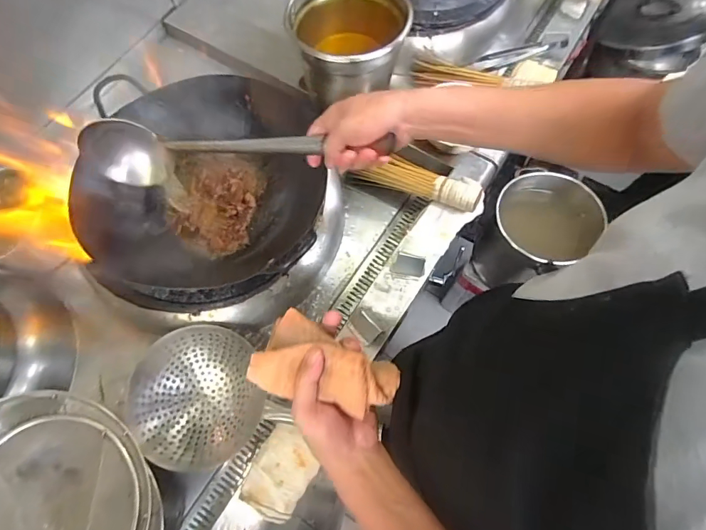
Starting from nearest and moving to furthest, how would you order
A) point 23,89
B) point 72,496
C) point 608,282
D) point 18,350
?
1. point 608,282
2. point 72,496
3. point 18,350
4. point 23,89

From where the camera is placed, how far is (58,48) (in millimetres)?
903

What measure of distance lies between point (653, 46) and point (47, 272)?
1.774 meters

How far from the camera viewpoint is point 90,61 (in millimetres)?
960

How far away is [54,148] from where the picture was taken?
653 mm

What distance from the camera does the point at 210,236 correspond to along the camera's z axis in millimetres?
711

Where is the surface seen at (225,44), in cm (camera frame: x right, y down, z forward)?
(-32.0, -54.9, 99.1)

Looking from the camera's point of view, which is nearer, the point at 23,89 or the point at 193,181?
the point at 193,181

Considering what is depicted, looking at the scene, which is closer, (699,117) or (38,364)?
(699,117)

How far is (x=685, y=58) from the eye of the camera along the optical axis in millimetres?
1277

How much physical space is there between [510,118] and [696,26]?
4.334 ft

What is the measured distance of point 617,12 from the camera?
1.326 metres

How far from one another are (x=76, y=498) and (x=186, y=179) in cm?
55.0

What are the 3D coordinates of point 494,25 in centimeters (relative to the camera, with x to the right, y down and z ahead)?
(37.3, -63.7, 109.1)

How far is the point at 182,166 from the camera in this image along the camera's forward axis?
76.1 centimetres

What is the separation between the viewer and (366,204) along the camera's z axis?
88.7 centimetres

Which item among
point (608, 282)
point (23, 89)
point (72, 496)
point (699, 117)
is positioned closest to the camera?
point (608, 282)

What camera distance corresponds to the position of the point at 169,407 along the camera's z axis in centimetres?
69.1

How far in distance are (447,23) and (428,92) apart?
25.44 inches

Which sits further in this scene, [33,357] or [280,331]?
[33,357]

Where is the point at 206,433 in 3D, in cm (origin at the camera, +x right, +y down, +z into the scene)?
(-25.6, 29.4, 69.0)

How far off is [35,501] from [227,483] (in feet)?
0.906

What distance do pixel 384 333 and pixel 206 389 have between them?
34.1 centimetres
